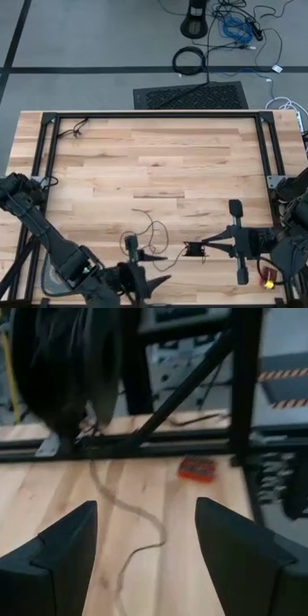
**how far between the spot at pixel (290, 554) and the spot at pixel (21, 436)
(Unit: centimeters) Reply in plain English.**
77 centimetres

**What's the depth of the spot at pixel (252, 563) in this frame, in centimeters? Reply in plain English.**
7 centimetres or so.

**Estimate depth: the spot at pixel (47, 519). (Unit: centimeters) Reply in plain English.**
Somewhere near 49 centimetres.

**checking depth order, the spot at pixel (291, 428) or the spot at pixel (175, 515) nearer the camera? Reply in plain English.**
That would be the spot at pixel (175, 515).

